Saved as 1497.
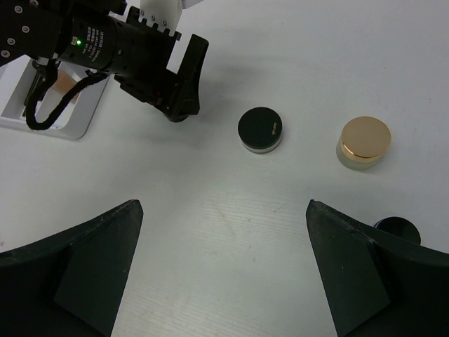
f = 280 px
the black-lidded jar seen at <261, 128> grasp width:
6.1 cm
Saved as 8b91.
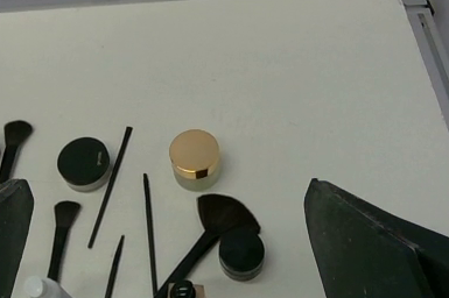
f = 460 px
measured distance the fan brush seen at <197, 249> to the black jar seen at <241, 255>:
5.2 cm
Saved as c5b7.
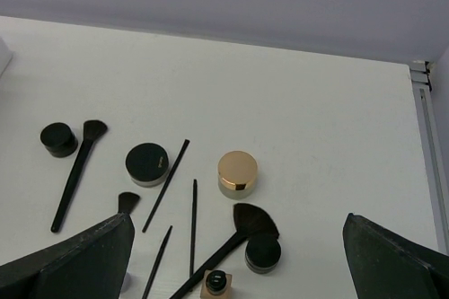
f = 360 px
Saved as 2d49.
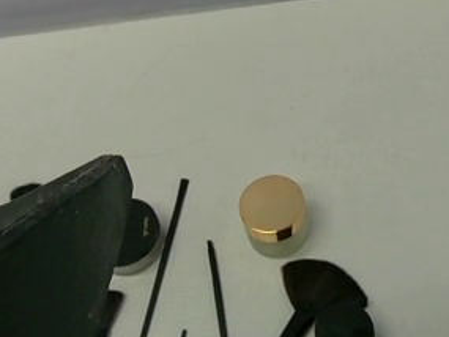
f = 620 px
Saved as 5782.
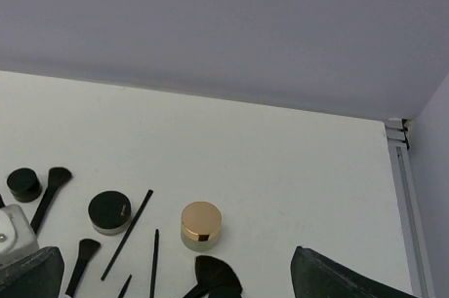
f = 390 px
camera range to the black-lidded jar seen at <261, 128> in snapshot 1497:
38.0 cm
